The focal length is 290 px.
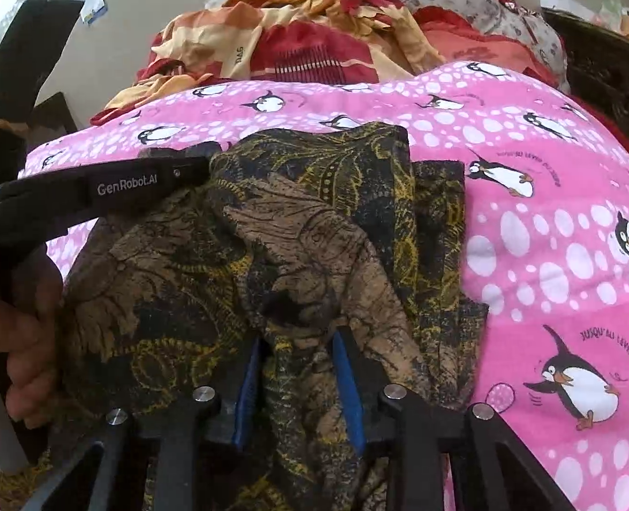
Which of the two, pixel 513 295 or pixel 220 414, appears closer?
pixel 220 414

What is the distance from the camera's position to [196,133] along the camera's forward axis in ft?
0.810

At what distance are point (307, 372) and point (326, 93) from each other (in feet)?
0.988

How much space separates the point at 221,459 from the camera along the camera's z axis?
5.9 cm

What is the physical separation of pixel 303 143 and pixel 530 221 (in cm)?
14.2

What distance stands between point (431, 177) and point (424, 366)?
0.102 m

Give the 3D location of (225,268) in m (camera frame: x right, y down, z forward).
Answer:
(-0.039, 0.006, 0.123)

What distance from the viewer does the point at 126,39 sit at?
86.6cm

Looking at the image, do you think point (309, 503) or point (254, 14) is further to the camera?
point (254, 14)

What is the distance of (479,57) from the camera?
0.485 meters

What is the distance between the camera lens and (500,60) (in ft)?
1.509

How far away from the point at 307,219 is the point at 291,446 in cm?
9.7

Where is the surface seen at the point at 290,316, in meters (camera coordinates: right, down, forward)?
(-0.009, 0.024, 0.111)

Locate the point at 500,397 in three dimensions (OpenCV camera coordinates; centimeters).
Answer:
(8.1, 5.9, 9.6)

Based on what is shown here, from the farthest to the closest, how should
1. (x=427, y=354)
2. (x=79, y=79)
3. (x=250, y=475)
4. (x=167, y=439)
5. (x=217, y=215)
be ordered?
(x=79, y=79), (x=217, y=215), (x=427, y=354), (x=250, y=475), (x=167, y=439)

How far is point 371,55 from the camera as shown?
51.0cm

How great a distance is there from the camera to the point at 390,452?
6.2cm

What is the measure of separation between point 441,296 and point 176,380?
0.117 meters

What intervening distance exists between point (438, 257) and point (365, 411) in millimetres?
91

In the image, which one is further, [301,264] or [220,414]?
[301,264]

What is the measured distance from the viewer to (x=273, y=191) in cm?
14.4

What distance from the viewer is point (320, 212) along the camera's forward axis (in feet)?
0.455

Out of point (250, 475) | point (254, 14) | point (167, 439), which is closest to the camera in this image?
point (167, 439)
